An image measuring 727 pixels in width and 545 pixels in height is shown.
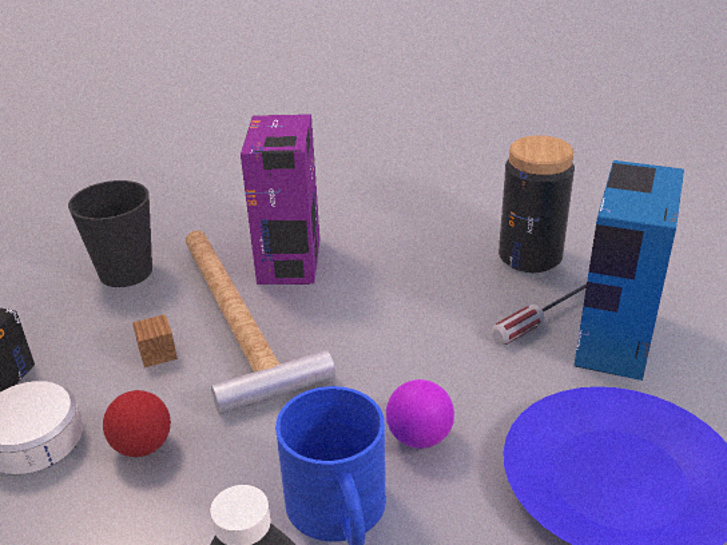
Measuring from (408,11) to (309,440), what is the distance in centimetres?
120.8

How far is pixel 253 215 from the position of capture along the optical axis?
2.791 feet

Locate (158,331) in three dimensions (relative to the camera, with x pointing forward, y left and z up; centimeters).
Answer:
(78.4, 19.5, -5.6)

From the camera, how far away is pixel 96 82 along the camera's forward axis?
1.41m

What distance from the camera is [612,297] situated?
0.72 meters

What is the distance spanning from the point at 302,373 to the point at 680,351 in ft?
1.17

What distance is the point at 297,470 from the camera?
587 mm

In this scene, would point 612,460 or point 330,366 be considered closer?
point 612,460

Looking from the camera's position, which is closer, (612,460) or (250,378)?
(612,460)

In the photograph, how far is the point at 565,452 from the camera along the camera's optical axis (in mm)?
684

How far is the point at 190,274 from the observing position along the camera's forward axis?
0.92m

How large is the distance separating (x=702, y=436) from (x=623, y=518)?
0.357ft

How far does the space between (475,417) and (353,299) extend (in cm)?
20.7

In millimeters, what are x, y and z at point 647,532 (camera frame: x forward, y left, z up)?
(615, -209, -191)

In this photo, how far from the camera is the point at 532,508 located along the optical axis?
62.1cm

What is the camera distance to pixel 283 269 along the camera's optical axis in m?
0.89
